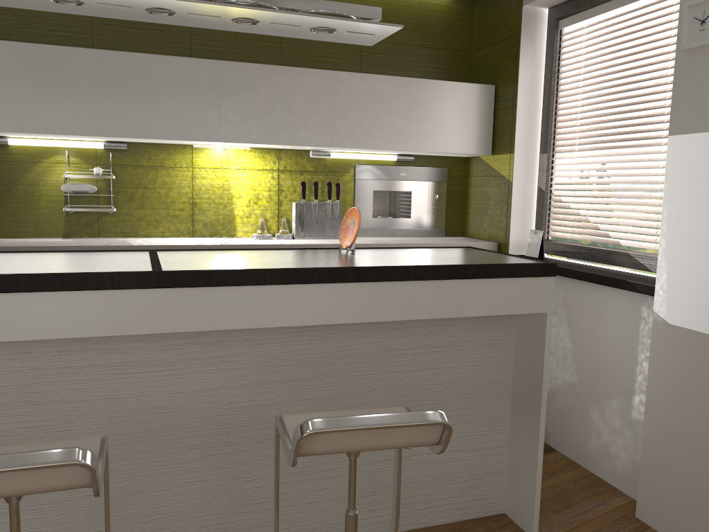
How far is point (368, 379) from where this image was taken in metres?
2.40

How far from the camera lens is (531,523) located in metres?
2.52

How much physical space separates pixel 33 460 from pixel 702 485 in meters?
2.34

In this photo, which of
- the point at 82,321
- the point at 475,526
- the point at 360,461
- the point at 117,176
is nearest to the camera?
the point at 82,321

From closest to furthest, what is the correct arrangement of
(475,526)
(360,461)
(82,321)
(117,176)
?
(82,321), (360,461), (475,526), (117,176)

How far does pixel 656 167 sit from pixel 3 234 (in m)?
3.39

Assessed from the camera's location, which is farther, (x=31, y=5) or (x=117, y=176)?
(x=117, y=176)

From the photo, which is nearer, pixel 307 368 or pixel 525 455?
pixel 307 368

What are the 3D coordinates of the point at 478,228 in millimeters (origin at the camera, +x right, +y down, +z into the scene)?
(825, -252, 4101)

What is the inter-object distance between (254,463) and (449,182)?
2529 millimetres

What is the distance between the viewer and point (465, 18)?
4.08m

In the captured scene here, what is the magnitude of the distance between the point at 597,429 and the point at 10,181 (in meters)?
3.34

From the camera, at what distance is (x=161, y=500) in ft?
7.17

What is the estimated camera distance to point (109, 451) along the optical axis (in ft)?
6.91

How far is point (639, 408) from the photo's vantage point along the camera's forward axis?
2812mm

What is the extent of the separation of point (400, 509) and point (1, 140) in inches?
108

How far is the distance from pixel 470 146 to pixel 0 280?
2834 millimetres

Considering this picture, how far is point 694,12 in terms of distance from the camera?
235 cm

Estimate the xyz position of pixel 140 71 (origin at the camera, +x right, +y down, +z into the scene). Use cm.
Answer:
(-110, -100, 316)

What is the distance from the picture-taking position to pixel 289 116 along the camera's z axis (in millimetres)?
3443

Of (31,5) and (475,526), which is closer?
(31,5)

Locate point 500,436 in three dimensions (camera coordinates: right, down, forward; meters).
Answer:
(0.63, 0.73, 2.64)

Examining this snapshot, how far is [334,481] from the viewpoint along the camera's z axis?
241 cm
